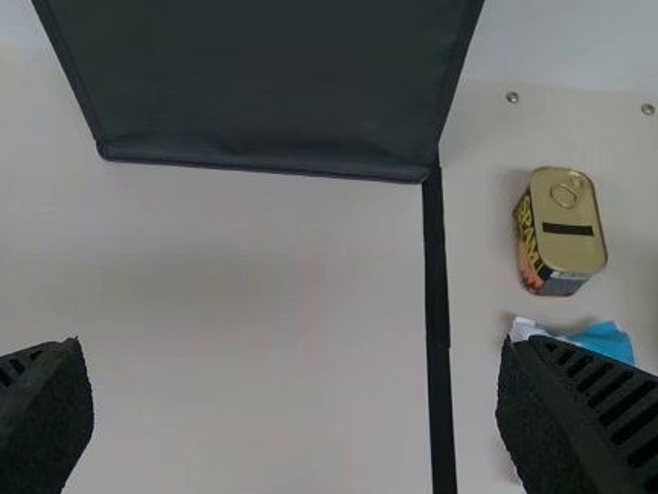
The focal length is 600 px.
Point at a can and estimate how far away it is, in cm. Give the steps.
Location: (561, 252)
Edges: (553, 167), (566, 295)
Span in the image = sqrt((566 - 553)^2 + (295 - 167)^2) = 129 px
True span ≈ 10.7 cm
Depth = focal length * true span / span in the image = 600 * 10.7 / 129 = 49.8 cm
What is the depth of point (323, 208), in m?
0.52
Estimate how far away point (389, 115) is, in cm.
47.1
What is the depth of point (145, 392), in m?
0.44
